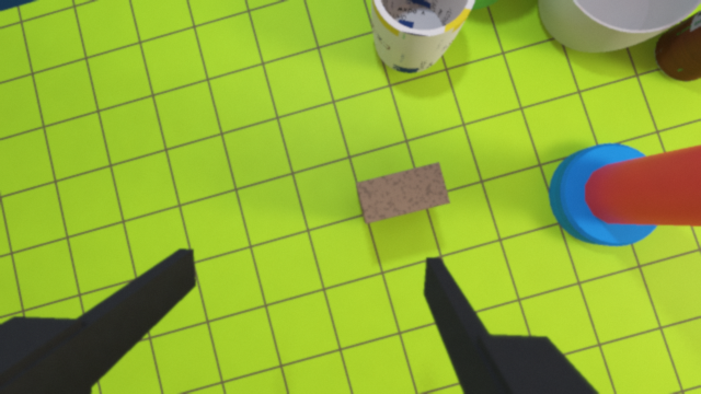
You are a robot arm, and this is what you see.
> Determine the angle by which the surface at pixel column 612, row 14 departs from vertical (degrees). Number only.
90
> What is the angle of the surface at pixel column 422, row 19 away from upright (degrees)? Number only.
90
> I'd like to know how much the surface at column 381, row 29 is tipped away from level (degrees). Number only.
88
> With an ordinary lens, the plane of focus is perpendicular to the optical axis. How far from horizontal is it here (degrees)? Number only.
4
